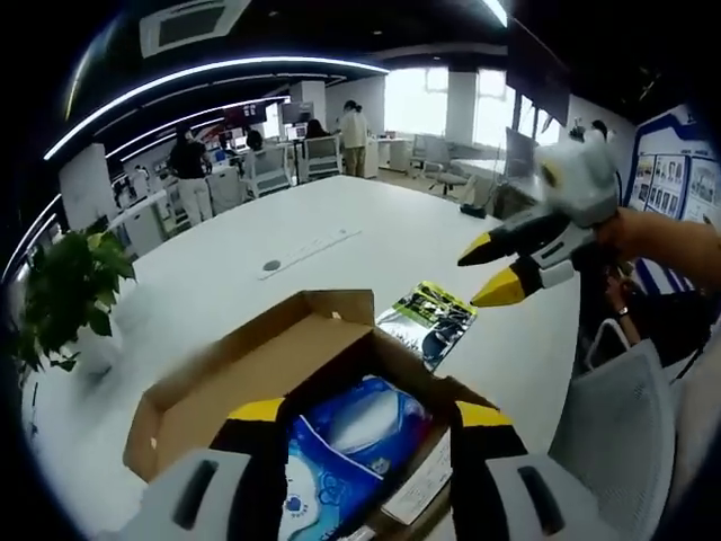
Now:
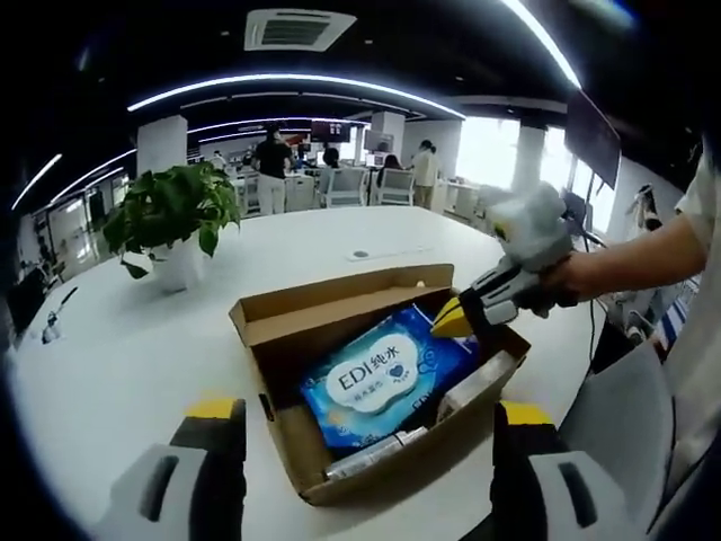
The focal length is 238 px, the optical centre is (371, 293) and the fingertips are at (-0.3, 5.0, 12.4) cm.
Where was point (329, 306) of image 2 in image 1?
[237, 369]
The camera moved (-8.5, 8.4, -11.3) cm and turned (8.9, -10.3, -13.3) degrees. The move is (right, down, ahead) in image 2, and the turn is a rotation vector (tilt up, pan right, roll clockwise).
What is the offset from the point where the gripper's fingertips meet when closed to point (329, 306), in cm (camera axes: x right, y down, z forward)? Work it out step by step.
Match in image 1: (237, 369)
Lens distortion: too large to triangulate
Depth: about 38.0 cm
Right of the camera = (x - centre x) * depth / focal length = (329 - 371) * 38.0 / 238 = -6.7 cm
Down from the camera = (y - centre y) * depth / focal length = (306 - 293) * 38.0 / 238 = 2.1 cm
From the fingertips = (right, down, depth) - fingertips = (-6.7, 2.1, 38.0) - (-0.3, 5.0, 12.4) = (-6.4, -2.9, 25.6) cm
Between the fingers? no
